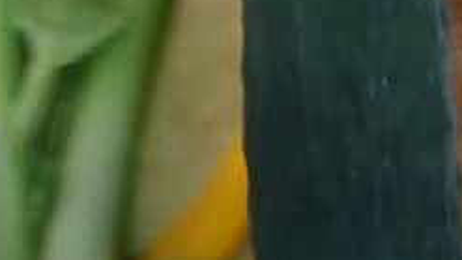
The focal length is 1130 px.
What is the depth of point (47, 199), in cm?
38.0
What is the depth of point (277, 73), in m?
0.171
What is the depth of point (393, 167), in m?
0.164
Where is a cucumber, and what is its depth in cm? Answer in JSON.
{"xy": [352, 180], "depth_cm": 16.4}
